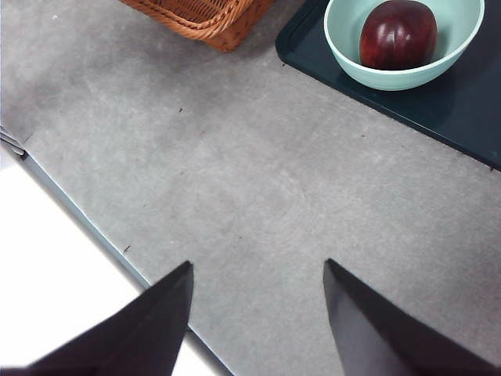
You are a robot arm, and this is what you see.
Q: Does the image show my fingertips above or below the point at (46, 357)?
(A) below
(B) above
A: (B)
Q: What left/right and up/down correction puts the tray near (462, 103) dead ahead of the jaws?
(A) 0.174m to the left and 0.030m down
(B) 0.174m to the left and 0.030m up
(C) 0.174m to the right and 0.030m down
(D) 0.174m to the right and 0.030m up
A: (D)
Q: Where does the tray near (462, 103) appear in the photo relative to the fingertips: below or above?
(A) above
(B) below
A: (A)
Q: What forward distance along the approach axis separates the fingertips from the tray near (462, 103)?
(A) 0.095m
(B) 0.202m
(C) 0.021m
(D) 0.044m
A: (B)
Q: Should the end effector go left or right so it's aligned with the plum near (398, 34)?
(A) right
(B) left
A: (A)
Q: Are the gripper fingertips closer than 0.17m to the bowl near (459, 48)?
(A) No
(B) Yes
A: (A)
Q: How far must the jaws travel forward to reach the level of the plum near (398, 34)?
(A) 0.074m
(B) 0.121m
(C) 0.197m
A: (C)
